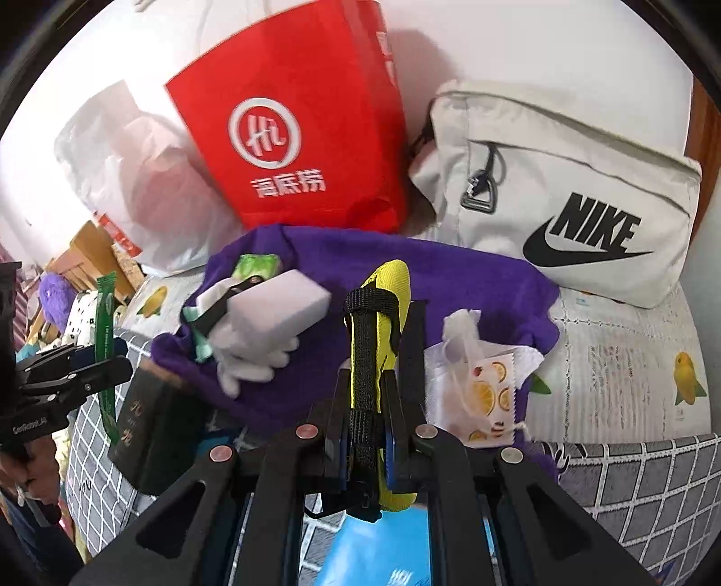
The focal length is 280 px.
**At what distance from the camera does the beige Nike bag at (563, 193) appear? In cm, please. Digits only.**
17.2

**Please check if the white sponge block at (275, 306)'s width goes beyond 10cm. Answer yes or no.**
no

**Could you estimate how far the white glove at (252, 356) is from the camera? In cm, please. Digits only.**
22.9

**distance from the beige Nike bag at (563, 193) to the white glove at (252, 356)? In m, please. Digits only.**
0.302

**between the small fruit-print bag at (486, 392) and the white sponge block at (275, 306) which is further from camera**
white sponge block

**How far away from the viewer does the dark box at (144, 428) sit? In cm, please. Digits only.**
16.7

